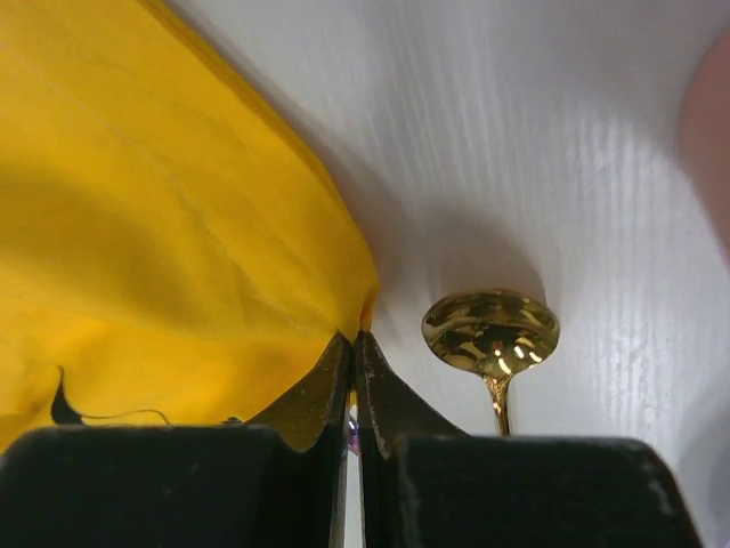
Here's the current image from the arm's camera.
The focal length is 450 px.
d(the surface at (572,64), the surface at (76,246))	16 cm
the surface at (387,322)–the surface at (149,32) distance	11 cm
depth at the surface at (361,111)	12 cm
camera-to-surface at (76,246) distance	15 cm
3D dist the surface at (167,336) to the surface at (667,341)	18 cm
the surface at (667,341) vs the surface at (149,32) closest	The surface at (149,32)
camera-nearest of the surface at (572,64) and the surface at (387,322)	The surface at (572,64)
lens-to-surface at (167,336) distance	17 cm
